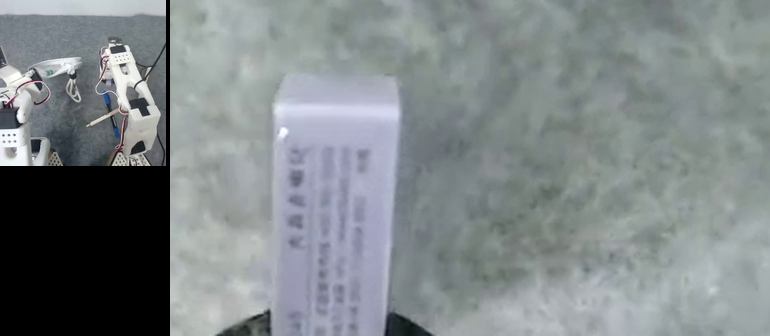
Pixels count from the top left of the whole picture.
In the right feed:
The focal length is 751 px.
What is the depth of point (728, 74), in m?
0.13
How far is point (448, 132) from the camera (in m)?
0.14
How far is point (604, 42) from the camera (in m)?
0.13
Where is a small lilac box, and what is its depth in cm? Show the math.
Pixel: (338, 240)
Edge pixels: (272, 280), (387, 283)
Size in pixels = sqrt((387 - 272)**2 + (283 - 280)**2) = 115 px
Physical size ~ 1.7 cm
Distance = focal length * physical size / size in pixels = 751 * 1.7 / 115 = 11.1 cm
